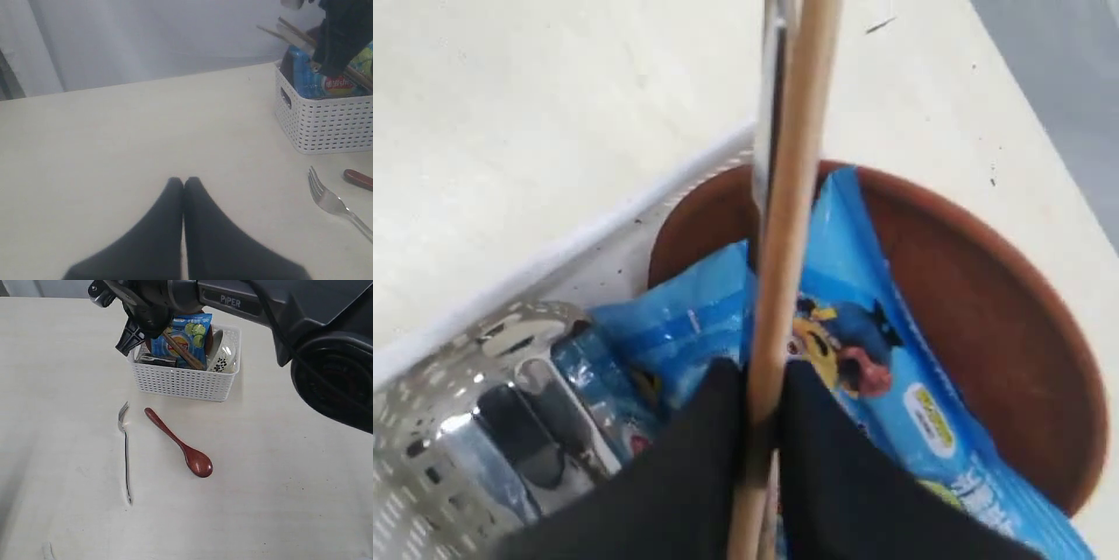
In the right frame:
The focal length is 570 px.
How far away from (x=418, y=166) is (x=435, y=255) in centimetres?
3.1

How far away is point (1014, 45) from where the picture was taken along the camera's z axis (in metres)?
0.685

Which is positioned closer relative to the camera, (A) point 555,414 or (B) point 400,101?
(A) point 555,414

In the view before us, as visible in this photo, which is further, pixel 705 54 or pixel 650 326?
pixel 705 54

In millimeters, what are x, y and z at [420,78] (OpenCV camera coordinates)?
(-111, -61, 199)

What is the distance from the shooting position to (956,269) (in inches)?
5.60

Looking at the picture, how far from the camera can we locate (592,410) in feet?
0.519

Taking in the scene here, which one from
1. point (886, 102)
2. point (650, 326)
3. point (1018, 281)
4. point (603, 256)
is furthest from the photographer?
point (886, 102)

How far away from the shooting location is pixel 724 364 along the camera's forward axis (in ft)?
0.367

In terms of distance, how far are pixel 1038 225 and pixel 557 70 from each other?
0.282 meters

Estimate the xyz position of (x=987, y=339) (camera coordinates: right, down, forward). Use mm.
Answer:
(62, 21, 149)

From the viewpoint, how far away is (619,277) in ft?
0.738

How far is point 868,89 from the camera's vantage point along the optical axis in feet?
0.964

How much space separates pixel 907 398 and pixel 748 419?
64mm

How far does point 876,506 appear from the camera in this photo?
6.6 cm

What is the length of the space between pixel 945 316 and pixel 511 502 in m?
0.121

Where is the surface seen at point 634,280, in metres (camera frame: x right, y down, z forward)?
(-0.044, 0.009, 0.228)

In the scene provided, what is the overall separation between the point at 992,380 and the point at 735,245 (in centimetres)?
7.7

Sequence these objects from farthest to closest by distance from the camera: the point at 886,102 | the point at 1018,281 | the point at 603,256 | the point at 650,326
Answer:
1. the point at 886,102
2. the point at 603,256
3. the point at 650,326
4. the point at 1018,281

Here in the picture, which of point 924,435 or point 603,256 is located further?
point 603,256

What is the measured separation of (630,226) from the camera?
230 mm

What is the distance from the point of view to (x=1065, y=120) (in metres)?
0.716

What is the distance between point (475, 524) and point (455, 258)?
9.2cm
